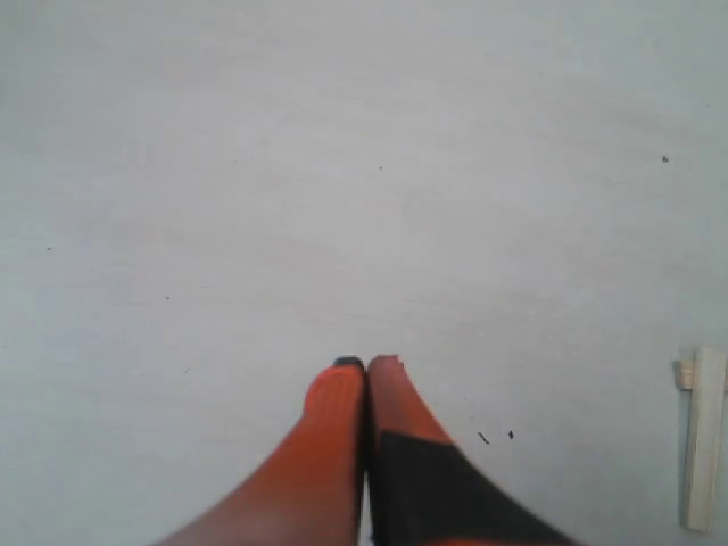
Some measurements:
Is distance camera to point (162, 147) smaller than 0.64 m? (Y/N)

Y

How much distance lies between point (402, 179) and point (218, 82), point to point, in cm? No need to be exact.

Somewhere around 13 cm.

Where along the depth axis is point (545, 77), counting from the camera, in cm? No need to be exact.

It's roughly 41 cm from the lens.

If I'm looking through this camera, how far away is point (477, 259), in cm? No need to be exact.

Looks like 36 cm.

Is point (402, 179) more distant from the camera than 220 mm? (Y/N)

Y

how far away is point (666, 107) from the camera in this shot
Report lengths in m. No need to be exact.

About 0.44 m from the camera.

